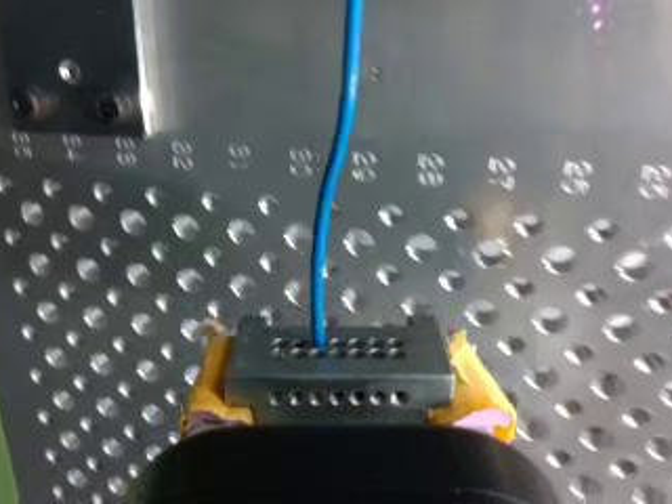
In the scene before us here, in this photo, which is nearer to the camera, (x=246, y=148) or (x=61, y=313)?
(x=246, y=148)

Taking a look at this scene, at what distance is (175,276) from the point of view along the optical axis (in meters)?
0.221

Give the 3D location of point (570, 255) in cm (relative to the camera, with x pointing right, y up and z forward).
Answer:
(6.8, -0.1, 18.6)

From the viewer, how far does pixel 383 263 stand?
0.658 feet

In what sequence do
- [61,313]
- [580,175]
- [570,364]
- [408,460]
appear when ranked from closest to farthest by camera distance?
[408,460] → [580,175] → [570,364] → [61,313]

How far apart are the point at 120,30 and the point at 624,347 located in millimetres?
178

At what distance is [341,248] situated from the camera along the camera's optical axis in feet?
0.664

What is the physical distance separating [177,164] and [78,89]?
3.8cm

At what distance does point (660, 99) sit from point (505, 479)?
129 mm

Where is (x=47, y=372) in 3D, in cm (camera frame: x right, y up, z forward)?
(-11.6, -4.9, 25.3)

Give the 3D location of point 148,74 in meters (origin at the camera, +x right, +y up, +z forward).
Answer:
(-0.058, 0.054, 0.195)

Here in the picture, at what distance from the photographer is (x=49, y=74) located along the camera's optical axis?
7.92 inches

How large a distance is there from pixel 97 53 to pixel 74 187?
4.9 cm

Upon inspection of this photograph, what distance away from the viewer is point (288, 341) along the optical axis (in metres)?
0.119

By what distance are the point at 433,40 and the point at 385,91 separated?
0.061 ft

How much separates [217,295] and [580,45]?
136 millimetres

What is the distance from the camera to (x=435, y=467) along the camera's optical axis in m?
0.076

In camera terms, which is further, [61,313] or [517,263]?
[61,313]

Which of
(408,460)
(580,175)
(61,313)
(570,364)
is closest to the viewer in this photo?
(408,460)

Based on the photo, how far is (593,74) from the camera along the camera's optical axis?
0.551 ft

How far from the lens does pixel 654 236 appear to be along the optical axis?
178 millimetres

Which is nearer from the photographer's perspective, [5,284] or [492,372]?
[492,372]

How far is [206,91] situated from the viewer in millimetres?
195
